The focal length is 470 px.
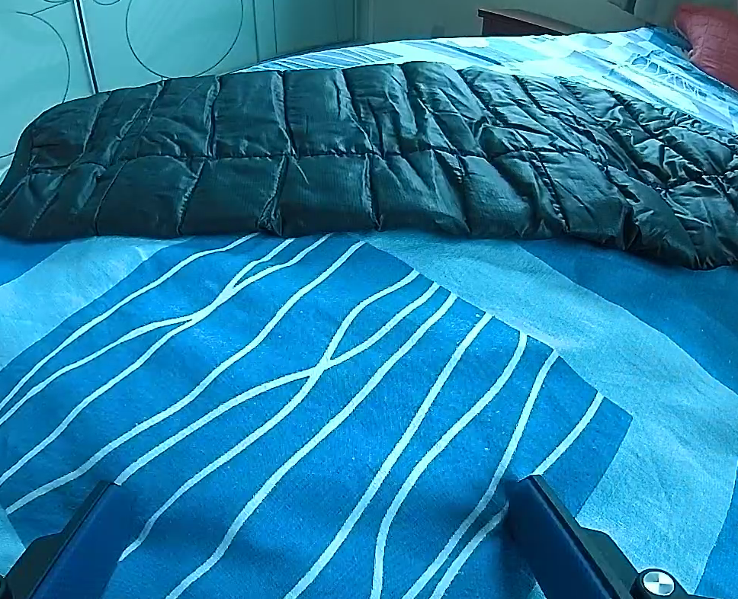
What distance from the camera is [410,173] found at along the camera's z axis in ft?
0.605

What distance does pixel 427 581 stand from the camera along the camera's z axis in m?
0.086

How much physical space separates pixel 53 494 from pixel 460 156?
19.5cm

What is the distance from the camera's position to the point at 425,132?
0.680 ft

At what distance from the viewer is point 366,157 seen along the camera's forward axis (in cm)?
19.1

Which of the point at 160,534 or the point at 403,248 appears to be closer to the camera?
the point at 160,534

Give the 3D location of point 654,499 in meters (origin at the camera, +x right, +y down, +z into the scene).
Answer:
(0.077, 0.049, 0.098)

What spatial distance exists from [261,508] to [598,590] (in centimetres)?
7.3

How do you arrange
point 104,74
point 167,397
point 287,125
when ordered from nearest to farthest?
1. point 167,397
2. point 287,125
3. point 104,74

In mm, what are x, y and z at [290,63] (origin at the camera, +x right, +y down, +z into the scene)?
(-54, -180, 319)

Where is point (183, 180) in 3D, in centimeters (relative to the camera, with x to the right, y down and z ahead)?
(-7.5, -5.0, 17.7)

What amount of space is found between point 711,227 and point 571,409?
0.135 meters

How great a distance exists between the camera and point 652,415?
11.7 cm

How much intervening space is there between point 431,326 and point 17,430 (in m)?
0.127

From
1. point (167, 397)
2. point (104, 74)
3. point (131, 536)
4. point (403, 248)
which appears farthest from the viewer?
point (104, 74)

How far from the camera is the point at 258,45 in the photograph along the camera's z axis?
174.0cm

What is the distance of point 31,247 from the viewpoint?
0.160 m

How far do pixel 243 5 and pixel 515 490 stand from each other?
1.987 m

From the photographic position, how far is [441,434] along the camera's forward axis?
113 millimetres

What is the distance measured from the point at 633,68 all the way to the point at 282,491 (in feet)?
2.499

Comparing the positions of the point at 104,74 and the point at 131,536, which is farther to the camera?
the point at 104,74

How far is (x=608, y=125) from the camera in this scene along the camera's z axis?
0.248 m

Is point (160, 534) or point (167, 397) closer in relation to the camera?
point (160, 534)
